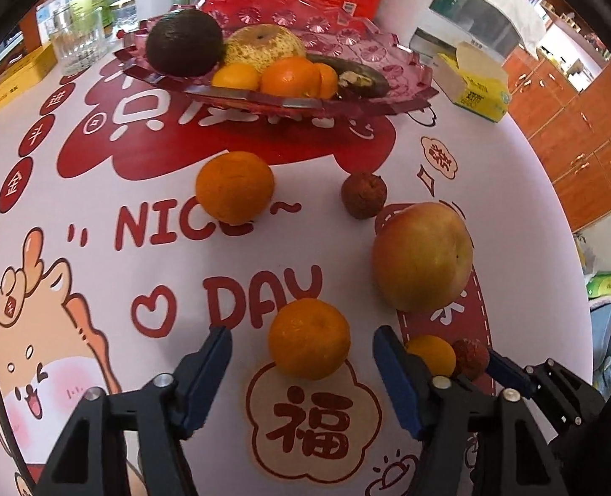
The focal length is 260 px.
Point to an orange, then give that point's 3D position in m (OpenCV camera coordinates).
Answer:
(309, 337), at (0.002, 0.039, 0.109)

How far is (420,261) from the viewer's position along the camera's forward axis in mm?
116

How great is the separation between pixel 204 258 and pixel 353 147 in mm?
149

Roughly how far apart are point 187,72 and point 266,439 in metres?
0.240

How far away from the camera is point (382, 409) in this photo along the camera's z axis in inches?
5.24

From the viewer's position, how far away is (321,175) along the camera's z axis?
18.5 centimetres

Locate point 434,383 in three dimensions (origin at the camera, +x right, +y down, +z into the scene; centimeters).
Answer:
(4.2, 4.3, 6.8)

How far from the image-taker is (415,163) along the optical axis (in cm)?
22.0

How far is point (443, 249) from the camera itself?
11.4 cm

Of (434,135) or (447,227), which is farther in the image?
(434,135)

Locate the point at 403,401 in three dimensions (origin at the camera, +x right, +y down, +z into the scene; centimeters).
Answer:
(3.3, 5.0, 7.1)

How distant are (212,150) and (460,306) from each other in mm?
224

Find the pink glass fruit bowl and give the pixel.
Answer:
(367, 50)

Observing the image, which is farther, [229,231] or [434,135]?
[434,135]

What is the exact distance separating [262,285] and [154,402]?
0.094 metres

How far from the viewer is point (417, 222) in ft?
0.397

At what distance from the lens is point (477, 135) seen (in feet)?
0.962

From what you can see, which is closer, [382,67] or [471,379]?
[471,379]

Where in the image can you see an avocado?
(183, 42)

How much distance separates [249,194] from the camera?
0.130 metres

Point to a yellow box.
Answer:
(14, 84)
